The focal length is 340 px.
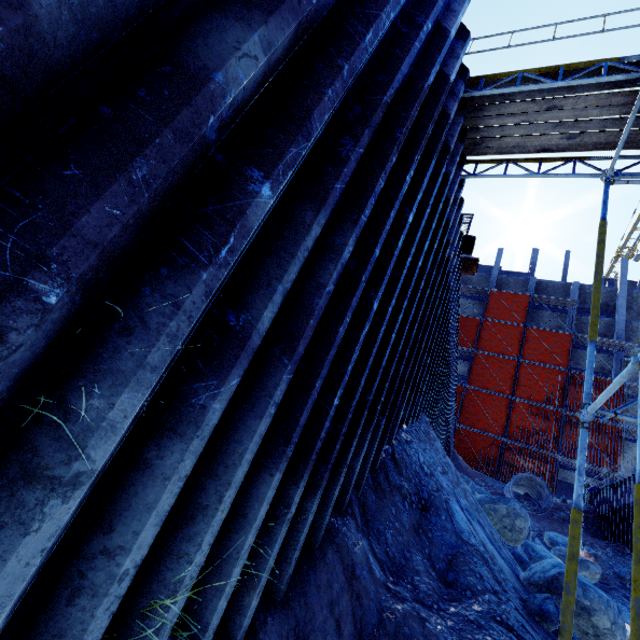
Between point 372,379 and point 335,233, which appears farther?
point 372,379

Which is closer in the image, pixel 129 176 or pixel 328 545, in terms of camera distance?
pixel 129 176

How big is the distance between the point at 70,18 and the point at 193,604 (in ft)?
9.25

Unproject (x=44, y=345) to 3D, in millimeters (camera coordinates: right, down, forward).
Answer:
(-913, 84, 1120)

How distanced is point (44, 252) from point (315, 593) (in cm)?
352

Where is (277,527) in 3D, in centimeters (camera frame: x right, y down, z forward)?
(-34, 164, 270)

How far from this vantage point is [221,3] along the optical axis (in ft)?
4.90

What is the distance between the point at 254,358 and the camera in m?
2.22

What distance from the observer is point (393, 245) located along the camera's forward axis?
3946mm

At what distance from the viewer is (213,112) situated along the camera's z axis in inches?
55.9

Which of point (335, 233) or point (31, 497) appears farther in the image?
point (335, 233)

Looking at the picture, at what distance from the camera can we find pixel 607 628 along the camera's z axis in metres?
4.60

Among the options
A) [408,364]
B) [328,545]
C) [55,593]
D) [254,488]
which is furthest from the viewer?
[408,364]

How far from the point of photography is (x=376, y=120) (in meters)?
2.83

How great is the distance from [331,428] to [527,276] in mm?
49879

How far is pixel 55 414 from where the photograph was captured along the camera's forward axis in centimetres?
119

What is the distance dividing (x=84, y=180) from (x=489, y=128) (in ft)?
22.6

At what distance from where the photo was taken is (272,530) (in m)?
2.68

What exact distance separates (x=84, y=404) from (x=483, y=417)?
35.7 meters

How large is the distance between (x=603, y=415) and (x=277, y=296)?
4.00 metres

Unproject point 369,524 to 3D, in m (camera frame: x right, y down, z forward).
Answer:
(0.62, 2.59, 4.37)

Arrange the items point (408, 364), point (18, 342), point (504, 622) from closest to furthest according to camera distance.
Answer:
point (18, 342), point (504, 622), point (408, 364)

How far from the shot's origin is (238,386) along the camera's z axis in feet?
6.98
